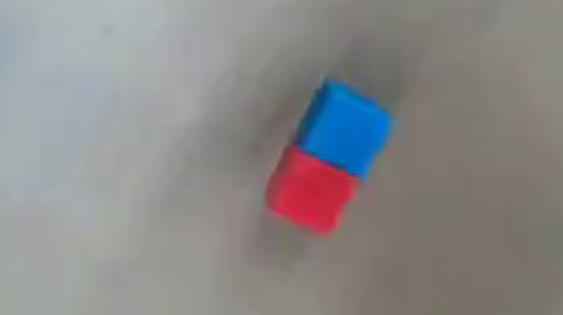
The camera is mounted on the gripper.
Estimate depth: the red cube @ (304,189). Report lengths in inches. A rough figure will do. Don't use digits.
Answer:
Thirteen inches
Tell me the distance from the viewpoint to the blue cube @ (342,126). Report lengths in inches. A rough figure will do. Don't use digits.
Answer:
Thirteen inches
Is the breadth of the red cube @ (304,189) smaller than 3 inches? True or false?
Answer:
True
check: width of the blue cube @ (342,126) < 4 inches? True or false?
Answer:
True
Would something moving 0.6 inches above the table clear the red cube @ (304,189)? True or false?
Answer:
False
